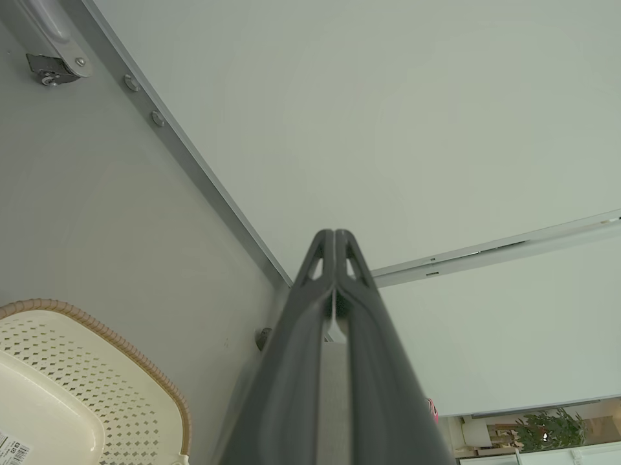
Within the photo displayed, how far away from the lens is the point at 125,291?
53.8cm

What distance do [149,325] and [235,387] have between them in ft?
0.873

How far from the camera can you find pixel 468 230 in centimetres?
74.4

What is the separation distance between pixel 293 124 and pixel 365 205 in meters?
0.244

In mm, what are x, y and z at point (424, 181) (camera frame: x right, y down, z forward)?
(247, -110, 676)

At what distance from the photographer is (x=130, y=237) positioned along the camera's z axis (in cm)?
57.5

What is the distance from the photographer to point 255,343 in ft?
2.677

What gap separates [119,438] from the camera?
41.5 cm

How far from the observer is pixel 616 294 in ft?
2.633

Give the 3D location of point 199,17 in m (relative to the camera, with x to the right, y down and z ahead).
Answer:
(-0.185, -0.359, 0.518)

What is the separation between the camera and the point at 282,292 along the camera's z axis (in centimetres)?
101.1

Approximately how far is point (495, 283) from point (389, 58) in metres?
0.645

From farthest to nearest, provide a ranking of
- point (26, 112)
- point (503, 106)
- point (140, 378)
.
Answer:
point (503, 106) → point (26, 112) → point (140, 378)

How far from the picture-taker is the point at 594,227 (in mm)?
689

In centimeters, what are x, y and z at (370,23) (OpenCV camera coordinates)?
(9.7, -34.0, 49.7)

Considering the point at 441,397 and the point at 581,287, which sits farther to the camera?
the point at 441,397

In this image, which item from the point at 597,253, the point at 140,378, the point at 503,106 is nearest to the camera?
the point at 140,378

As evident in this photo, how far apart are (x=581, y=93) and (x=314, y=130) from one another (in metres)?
0.484

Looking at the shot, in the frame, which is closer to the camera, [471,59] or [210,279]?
[471,59]

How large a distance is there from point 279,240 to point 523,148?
58.2 centimetres

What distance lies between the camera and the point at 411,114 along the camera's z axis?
23.07 inches

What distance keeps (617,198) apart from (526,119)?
0.995ft
